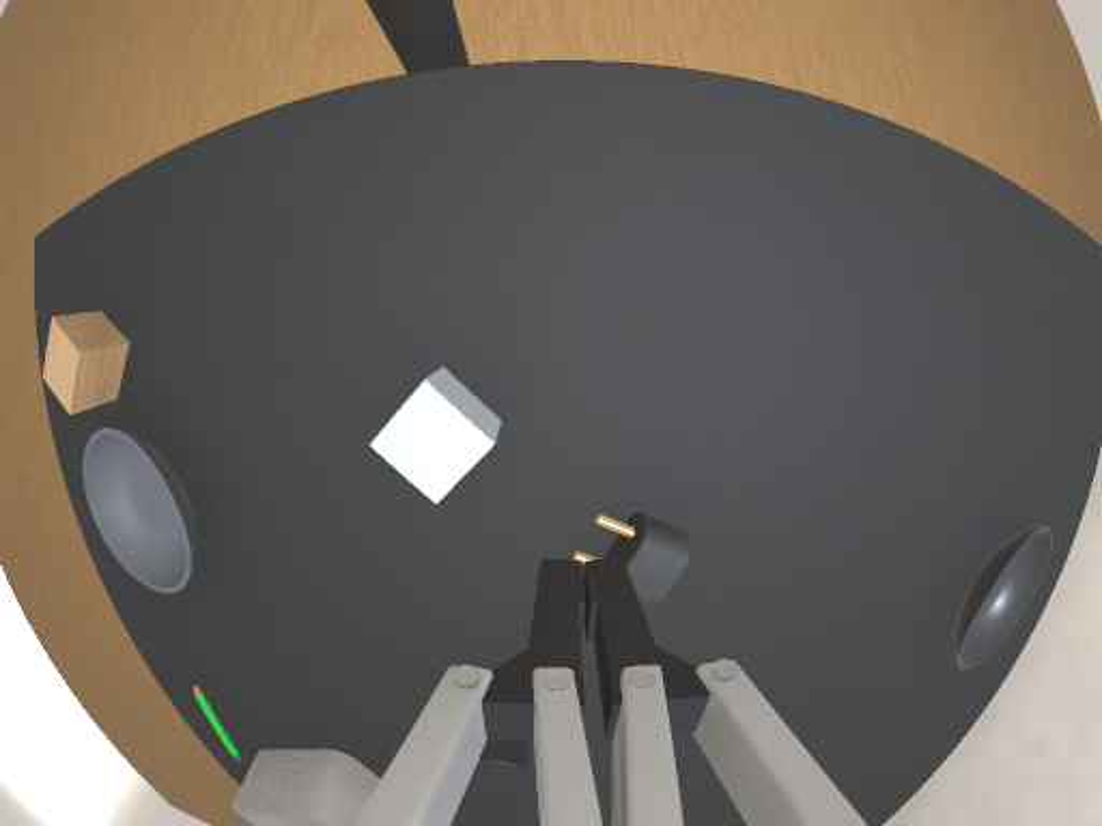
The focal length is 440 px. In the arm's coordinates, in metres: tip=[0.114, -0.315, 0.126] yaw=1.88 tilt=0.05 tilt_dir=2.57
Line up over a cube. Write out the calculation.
Cube: pixel (438, 435)
Where the gripper would land: (562, 474)
Gap right in the picture ≈ -0.043 m
Gap up in the picture ≈ 0.025 m
Picture right, in the arm's axes = (cos(yaw), sin(yaw)) = (cos(1.88), sin(1.88)) = (-0.304, 0.953)
Picture up, in the arm's axes = (-sin(yaw), cos(yaw)) = (-0.953, -0.304)
Move = gap right · picture right + gap up · picture up = -0.043 · (-0.304, 0.953) + 0.025 · (-0.953, -0.304) = (-0.011, -0.049) m
Target = tip + move = (0.114, -0.315) + (-0.011, -0.049) = (0.103, -0.364) m
Length of the move = √((-0.011)² + (-0.049)²) = 0.050 m
Lined up already (within 0.02 m)? 0.050 ≥ 0.02, so no
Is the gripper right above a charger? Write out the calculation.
Charger: pixel (646, 553)
Where the gripper would land: (562, 474)
Gap right in the picture ≈ 0.031 m
Gap up in the picture ≈ -0.024 m
Picture right, in the arm's axes = (cos(yaw), sin(yaw)) = (cos(1.88), sin(1.88)) = (-0.304, 0.953)
Picture up, in the arm's axes = (-sin(yaw), cos(yaw)) = (-0.953, -0.304)
Move = gap right · picture right + gap up · picture up = 0.031 · (-0.304, 0.953) + (-0.024) · (-0.953, -0.304) = (0.013, 0.037) m
Target = tip + move = (0.114, -0.315) + (0.013, 0.037) = (0.127, -0.278) m
Length of the move = √(0.013² + 0.037²) = 0.039 m
Lined up (within 0.02 m)? 0.039 ≥ 0.02, so no
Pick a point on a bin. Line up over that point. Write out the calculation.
Bin: pixel (304, 788)
Where the gripper would land: (562, 474)
Gap right in the picture ≈ -0.172 m
Gap up in the picture ≈ -0.236 m
Picture right, in the arm's axes = (cos(yaw), sin(yaw)) = (cos(1.88), sin(1.88)) = (-0.304, 0.953)
Picture up, in the arm's axes = (-sin(yaw), cos(yaw)) = (-0.953, -0.304)
Move = gap right · picture right + gap up · picture up = -0.172 · (-0.304, 0.953) + (-0.236) · (-0.953, -0.304) = (0.277, -0.092) m
Target = tip + move = (0.114, -0.315) + (0.277, -0.092) = (0.391, -0.407) m
Length of the move = √(0.277² + (-0.092)²) = 0.292 m
Lined up already (within 0.02 m)? 0.292 ≥ 0.02, so no
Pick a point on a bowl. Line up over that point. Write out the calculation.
Bowl: pixel (140, 508)
Where the gripper would land: (562, 474)
Gap right in the picture ≈ -0.243 m
Gap up in the picture ≈ -0.035 m
Picture right, in the arm's axes = (cos(yaw), sin(yaw)) = (cos(1.88), sin(1.88)) = (-0.304, 0.953)
Picture up, in the arm's axes = (-sin(yaw), cos(yaw)) = (-0.953, -0.304)
Move = gap right · picture right + gap up · picture up = -0.243 · (-0.304, 0.953) + (-0.035) · (-0.953, -0.304) = (0.107, -0.221) m
Target = tip + move = (0.114, -0.315) + (0.107, -0.221) = (0.221, -0.536) m
Length of the move = √(0.107² + (-0.221)²) = 0.246 m
Lined up already (within 0.02 m)? 0.246 ≥ 0.02, so no
